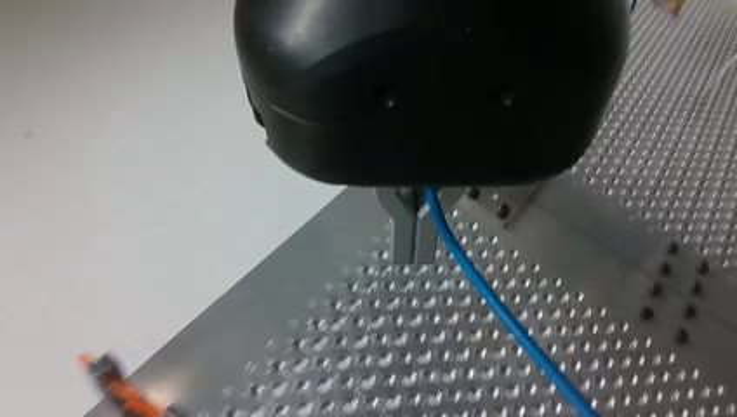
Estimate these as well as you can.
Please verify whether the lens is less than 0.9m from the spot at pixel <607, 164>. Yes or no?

yes

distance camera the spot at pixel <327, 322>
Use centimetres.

36.1cm

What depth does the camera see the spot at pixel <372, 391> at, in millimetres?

338mm

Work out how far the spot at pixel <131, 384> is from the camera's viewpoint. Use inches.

12.2in

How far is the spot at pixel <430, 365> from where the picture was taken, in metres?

0.358m

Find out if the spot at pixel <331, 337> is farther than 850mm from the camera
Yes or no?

no

